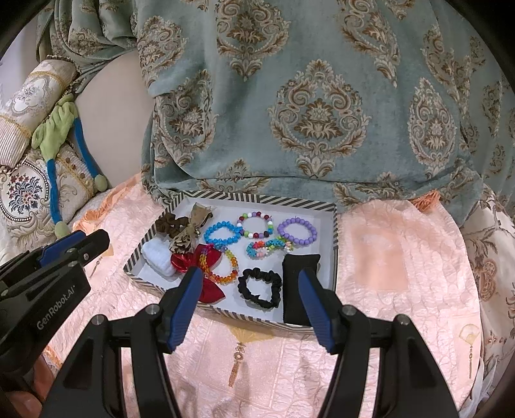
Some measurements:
(1) If this photo were printed as a transparency, would the teal damask-patterned drape appear on the left or right when viewed face-down?
Options: right | left
Solution: left
(2) If the items were listed from top to bottom as they appear in the image, would the black scrunchie come after the teal damask-patterned drape?
Options: yes | no
Solution: yes
(3) If the picture loses rows of pixels from its bottom, does the teal damask-patterned drape outlast the black scrunchie?
Options: yes | no
Solution: yes
